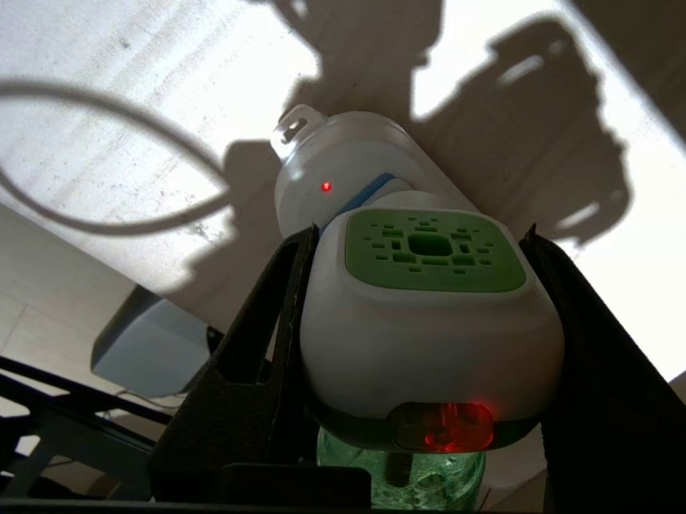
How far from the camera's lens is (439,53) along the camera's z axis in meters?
0.165

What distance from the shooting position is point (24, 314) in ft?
3.740

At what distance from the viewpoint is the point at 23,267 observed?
1.075 m

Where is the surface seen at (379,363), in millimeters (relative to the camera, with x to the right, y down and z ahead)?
(6, 17, 76)

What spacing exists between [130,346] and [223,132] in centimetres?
77.9

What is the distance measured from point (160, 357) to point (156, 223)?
734 millimetres

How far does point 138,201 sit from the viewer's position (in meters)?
0.197

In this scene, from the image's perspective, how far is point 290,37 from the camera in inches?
6.41

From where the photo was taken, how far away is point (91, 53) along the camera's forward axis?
16.5 centimetres

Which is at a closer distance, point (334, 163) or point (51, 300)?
point (334, 163)

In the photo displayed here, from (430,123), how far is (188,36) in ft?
0.297

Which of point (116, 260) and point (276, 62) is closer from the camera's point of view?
point (276, 62)

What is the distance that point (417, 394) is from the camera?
7.6 cm

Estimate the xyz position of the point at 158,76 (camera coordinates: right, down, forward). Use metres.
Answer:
(-0.065, -0.064, 0.170)

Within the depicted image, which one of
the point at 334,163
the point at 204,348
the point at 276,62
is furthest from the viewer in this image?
the point at 204,348

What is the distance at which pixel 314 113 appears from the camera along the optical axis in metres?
0.172

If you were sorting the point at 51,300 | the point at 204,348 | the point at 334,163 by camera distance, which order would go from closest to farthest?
1. the point at 334,163
2. the point at 204,348
3. the point at 51,300

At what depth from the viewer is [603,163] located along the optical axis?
182mm

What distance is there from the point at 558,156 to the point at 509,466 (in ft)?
0.646

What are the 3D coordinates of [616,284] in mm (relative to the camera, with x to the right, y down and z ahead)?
(130, 13, 210)

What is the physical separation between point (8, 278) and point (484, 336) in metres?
1.273

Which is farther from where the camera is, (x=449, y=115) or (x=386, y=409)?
(x=449, y=115)

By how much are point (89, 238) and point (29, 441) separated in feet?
0.888
